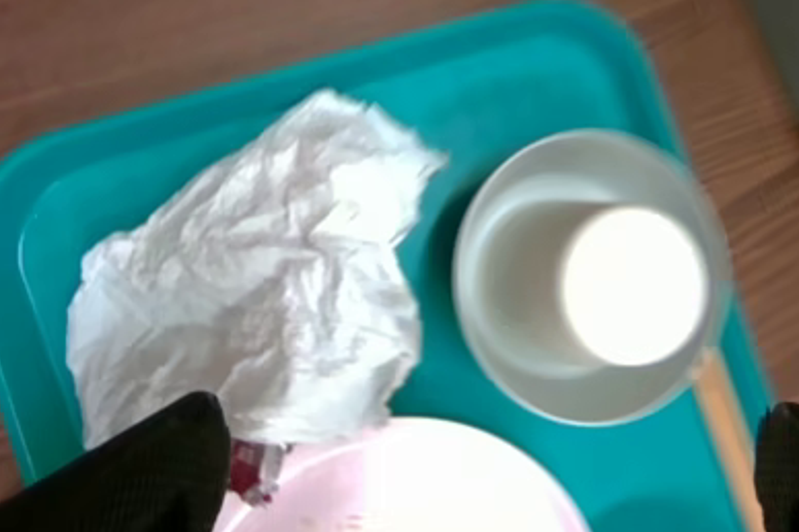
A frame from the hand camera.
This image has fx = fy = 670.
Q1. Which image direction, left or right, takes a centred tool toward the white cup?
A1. right

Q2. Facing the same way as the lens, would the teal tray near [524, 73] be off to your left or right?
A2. right

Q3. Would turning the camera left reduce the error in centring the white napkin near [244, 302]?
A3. yes

